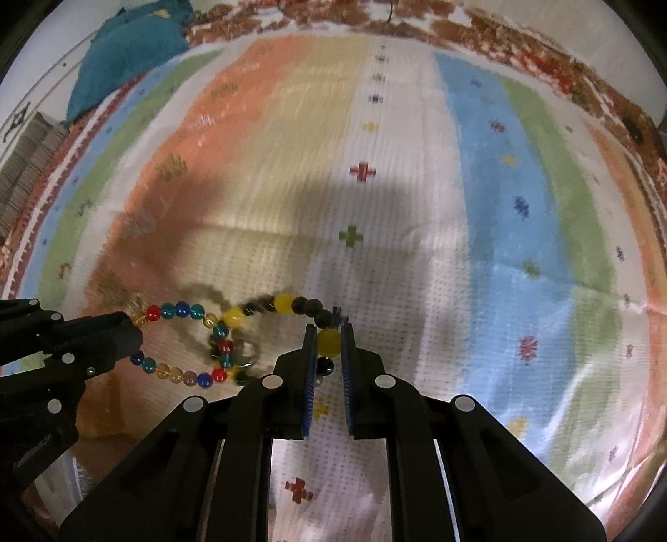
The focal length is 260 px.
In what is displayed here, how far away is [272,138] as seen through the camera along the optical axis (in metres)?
0.208

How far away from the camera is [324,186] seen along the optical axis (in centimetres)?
18.5

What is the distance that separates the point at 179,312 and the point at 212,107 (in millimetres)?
251

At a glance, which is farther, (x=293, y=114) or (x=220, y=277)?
(x=293, y=114)

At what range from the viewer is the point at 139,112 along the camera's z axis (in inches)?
10.46

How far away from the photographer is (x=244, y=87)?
0.807ft

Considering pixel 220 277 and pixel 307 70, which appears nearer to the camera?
pixel 220 277

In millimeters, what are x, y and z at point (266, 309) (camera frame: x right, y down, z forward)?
(-42, 23, 156)

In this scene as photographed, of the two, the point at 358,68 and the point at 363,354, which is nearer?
the point at 363,354

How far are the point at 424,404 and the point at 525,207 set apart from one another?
20.0 cm

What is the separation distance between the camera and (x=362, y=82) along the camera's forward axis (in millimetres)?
237

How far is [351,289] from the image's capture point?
0.513 feet

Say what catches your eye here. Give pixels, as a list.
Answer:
- yellow-and-brown bead bracelet (284,303)

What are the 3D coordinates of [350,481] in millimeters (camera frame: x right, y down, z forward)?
(10, 123, 114)

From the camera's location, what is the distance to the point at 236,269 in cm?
16.6

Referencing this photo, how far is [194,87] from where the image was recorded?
0.864ft

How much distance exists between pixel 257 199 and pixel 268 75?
0.212 metres

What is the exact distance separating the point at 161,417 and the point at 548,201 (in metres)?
0.373
